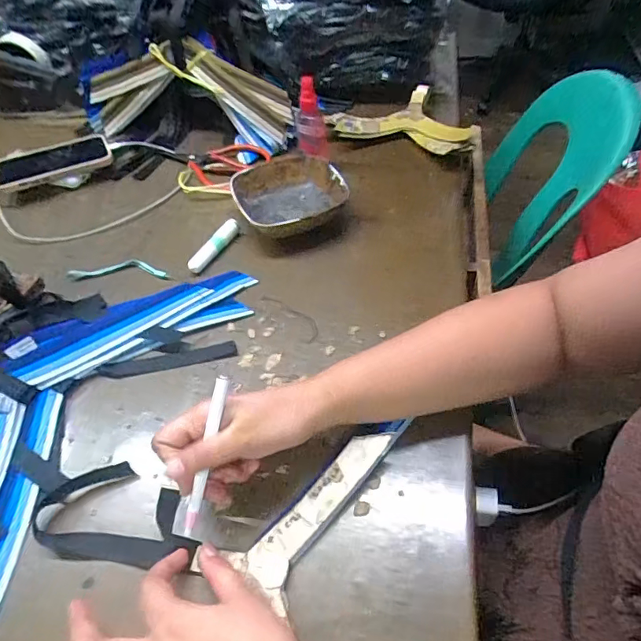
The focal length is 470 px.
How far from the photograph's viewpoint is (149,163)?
71.8cm

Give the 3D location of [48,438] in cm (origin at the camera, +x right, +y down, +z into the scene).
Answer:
(-23.6, 10.4, 41.7)

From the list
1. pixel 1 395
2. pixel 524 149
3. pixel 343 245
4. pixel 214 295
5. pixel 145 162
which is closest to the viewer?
pixel 1 395

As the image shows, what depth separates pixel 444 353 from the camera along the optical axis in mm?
346

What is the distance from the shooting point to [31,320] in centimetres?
48.6

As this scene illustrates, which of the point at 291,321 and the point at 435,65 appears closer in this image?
the point at 291,321

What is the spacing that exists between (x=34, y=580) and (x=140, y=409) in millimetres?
147

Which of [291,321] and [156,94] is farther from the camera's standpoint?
[156,94]

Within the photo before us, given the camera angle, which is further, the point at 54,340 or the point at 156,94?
the point at 156,94

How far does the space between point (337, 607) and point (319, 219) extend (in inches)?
15.02

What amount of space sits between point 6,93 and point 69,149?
9.71 inches

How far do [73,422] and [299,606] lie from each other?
0.846 feet

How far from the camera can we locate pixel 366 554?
0.331m

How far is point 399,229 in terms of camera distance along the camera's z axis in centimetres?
58.8

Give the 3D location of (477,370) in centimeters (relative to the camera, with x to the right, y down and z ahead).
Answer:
(11.9, 3.8, 34.8)

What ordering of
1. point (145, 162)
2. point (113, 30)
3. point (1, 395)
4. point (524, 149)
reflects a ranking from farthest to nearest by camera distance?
point (113, 30) → point (524, 149) → point (145, 162) → point (1, 395)

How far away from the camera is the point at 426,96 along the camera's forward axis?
28.24 inches

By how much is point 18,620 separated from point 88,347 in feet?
0.746

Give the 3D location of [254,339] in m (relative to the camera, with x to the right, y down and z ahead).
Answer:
(-0.065, 0.020, 0.474)

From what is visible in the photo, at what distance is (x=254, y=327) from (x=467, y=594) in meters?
0.301

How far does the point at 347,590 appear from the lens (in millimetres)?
317

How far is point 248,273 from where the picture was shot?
0.540 metres

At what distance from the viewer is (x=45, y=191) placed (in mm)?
684
